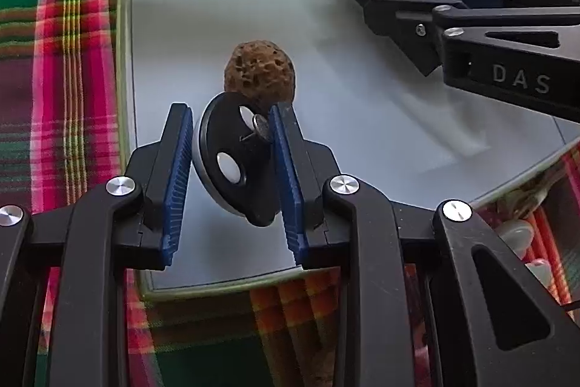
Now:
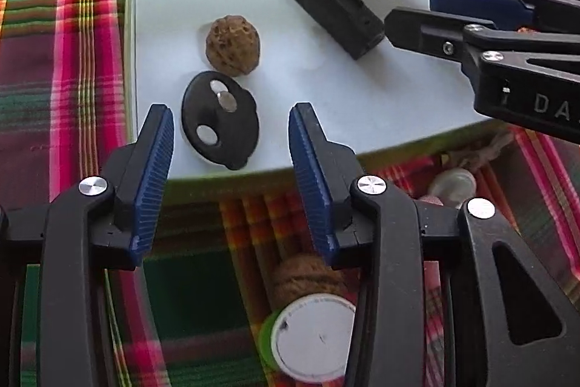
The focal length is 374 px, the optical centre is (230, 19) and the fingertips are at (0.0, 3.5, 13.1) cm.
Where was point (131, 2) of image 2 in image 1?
[123, 16]
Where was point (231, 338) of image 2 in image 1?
out of view
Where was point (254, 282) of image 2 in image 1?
[289, 368]
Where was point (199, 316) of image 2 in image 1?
out of view
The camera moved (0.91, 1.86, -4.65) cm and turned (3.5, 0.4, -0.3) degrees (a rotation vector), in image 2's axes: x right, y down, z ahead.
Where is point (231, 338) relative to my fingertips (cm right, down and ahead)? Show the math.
In image 1: out of view, so can't triangulate
Depth by eye ≈ 10.7 cm
Right of the camera ≈ 0.1 cm
Down from the camera ≈ 12.5 cm
From the fingertips = (right, down, depth) − fingertips = (0.1, 12.5, 10.7) − (0.0, 3.5, 13.1) = (0.1, 9.0, -2.4) cm
Would the fingertips close on that exact spot? no
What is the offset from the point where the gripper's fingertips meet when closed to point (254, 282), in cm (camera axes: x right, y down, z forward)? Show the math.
In image 1: (289, 368)
Lens distortion: too large to triangulate
Depth by eye ≈ 12.6 cm
Right of the camera ≈ 1.0 cm
Down from the camera ≈ 10.8 cm
From the fingertips = (right, down, depth) − fingertips = (1.0, 10.8, 12.6) − (0.0, 3.5, 13.1) = (1.0, 7.3, -0.5) cm
Would the fingertips close on that exact spot? no
